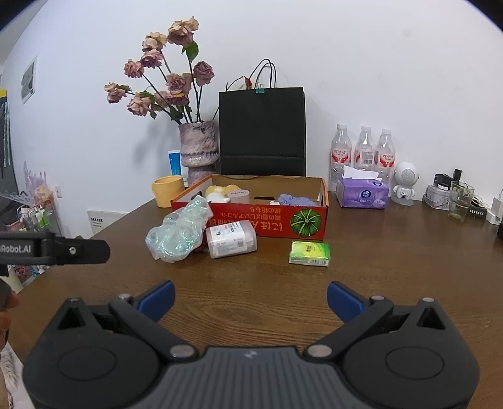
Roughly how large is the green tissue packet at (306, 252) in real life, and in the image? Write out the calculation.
Actual size ≈ 6.7 cm
Edge pixels: (289, 251), (329, 255)
Apparent size = √((329 − 289)² + (255 − 251)²) = 40 px
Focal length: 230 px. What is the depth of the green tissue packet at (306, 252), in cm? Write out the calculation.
Distance from the camera = focal length × actual size / apparent size = 230 × 6.7 / 40 = 38.5 cm
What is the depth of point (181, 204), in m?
0.481
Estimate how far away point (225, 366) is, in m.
0.050
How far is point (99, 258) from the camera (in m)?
0.154
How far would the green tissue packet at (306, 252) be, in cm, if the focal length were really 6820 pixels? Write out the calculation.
Distance from the camera = focal length × actual size / apparent size = 6820 × 6.7 / 40 = 1142.3 cm
